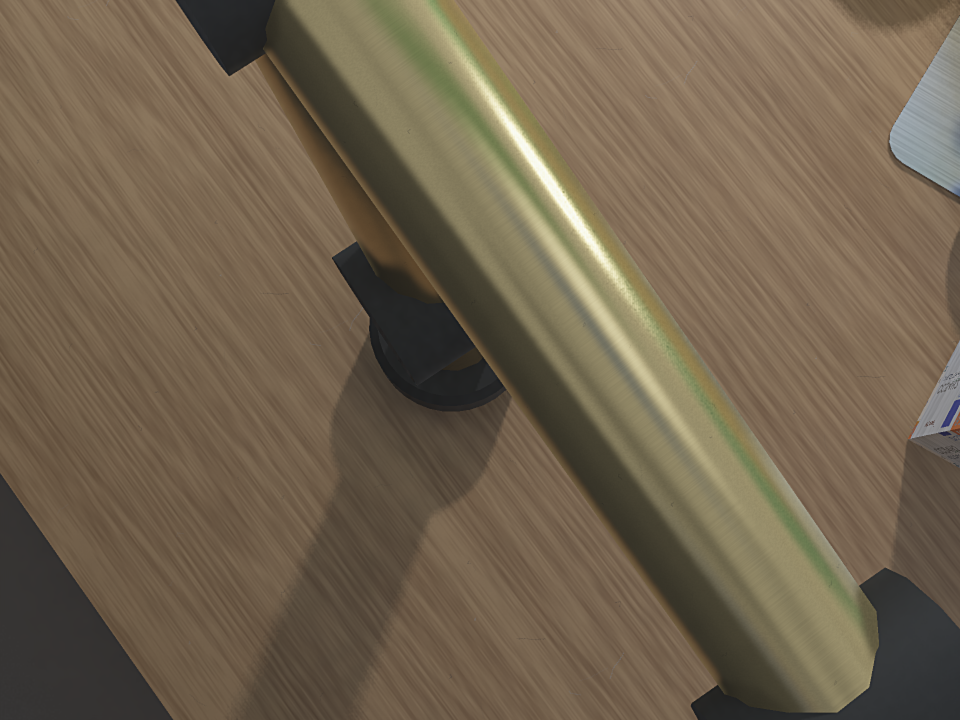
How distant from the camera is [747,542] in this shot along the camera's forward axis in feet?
0.926

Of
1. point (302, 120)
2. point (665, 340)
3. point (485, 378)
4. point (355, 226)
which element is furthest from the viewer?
point (485, 378)

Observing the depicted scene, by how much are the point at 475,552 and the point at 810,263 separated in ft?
0.665

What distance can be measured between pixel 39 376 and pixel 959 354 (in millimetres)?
415

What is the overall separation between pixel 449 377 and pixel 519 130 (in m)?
0.277

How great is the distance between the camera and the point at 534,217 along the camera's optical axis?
27.3 centimetres

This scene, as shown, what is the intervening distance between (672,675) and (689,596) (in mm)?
291

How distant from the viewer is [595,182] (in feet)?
1.946

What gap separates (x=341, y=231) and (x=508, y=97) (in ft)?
1.048

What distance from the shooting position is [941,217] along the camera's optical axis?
0.591 metres

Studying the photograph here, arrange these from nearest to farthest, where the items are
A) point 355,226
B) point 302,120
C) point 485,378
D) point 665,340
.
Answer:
1. point 665,340
2. point 302,120
3. point 355,226
4. point 485,378

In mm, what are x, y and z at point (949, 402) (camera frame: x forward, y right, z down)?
(546, 201, 18)

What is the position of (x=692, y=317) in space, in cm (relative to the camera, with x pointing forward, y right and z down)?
(58.5, 9.7, -1.9)

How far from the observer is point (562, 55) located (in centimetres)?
60.1

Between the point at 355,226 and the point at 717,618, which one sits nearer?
the point at 717,618

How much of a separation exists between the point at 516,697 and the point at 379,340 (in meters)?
0.168

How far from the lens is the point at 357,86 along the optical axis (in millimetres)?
269

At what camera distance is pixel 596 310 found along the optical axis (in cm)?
27.6

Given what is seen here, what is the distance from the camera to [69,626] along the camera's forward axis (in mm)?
521

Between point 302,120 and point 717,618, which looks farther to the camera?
point 302,120

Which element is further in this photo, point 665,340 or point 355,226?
point 355,226

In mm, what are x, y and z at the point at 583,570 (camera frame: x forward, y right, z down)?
(570, 46, 94)

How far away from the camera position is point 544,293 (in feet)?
0.898
